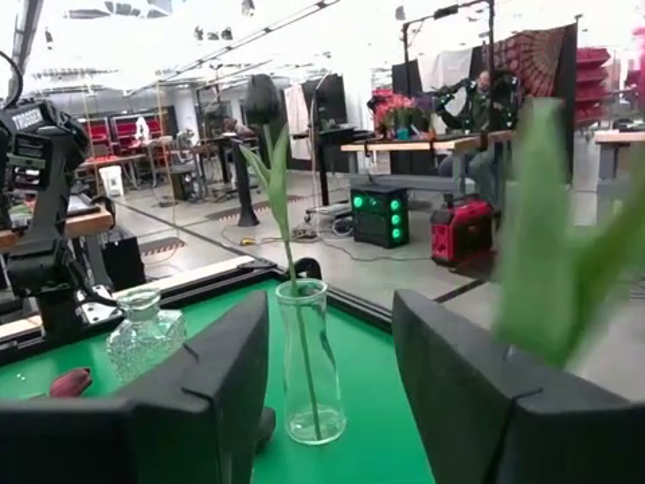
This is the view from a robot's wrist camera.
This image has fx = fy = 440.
Where does the stem near (555, 242) sit, left or right, with respect to the gripper?
Right

in the cam frame, jaws up or down toward the stem near (555, 242)
Up

